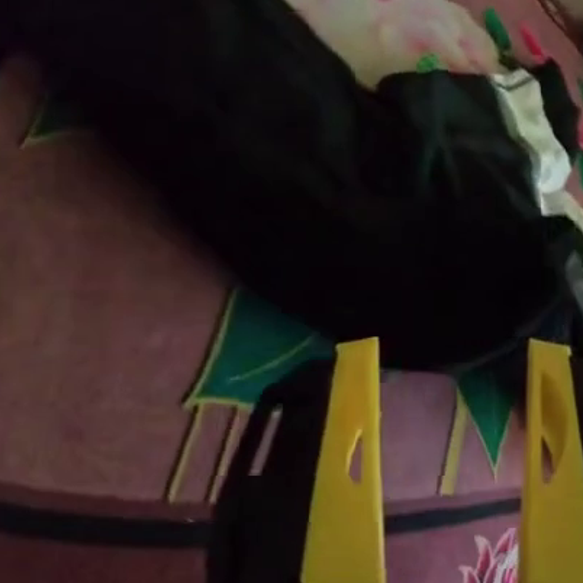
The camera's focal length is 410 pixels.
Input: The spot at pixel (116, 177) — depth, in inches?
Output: 11.4 in.
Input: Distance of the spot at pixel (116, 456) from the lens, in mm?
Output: 241 mm.
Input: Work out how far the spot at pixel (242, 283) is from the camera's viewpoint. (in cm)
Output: 31.2 cm.
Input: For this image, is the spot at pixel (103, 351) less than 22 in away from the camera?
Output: Yes.
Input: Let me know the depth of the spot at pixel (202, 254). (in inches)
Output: 12.0 in.
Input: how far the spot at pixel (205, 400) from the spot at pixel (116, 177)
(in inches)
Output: 6.5 in.
